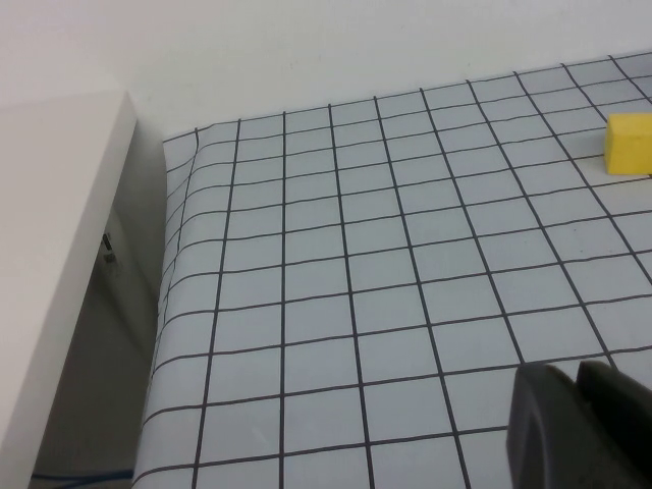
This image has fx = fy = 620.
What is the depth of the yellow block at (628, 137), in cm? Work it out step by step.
Physical span: about 5.4 cm
Opposite edges: (628, 113), (628, 174)
Span in pixels = 174 - 113 = 61 px
Distance = focal length * physical span / span in pixels = 620 * 5.4 / 61 = 54.9 cm
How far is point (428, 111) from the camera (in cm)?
70.8
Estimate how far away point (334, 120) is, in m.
0.72
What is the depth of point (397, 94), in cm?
75.4
